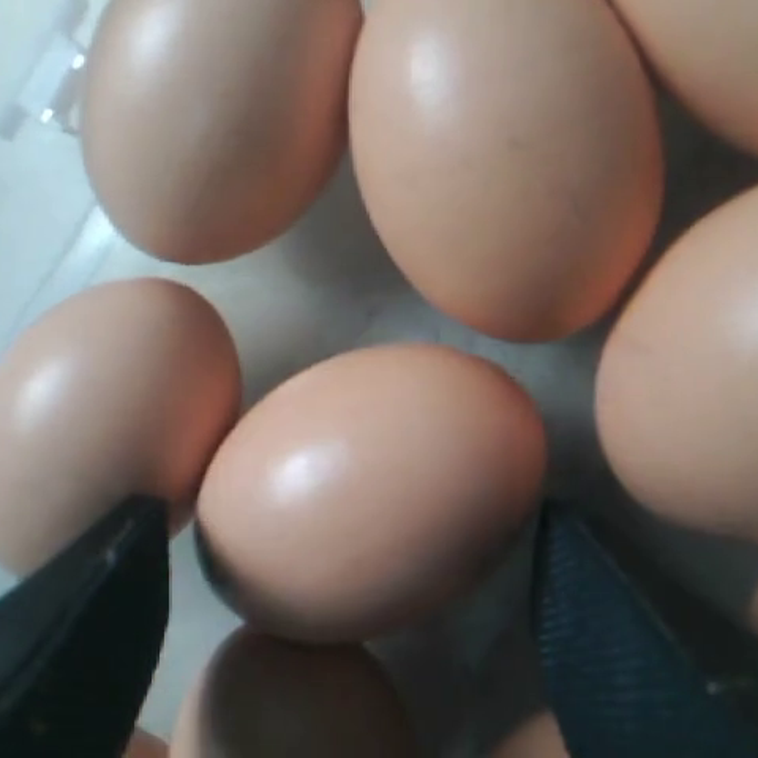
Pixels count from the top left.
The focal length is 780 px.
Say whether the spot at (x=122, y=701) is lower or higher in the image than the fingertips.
Lower.
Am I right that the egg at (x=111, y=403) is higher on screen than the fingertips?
Yes.
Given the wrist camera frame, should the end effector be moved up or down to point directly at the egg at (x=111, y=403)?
Up.
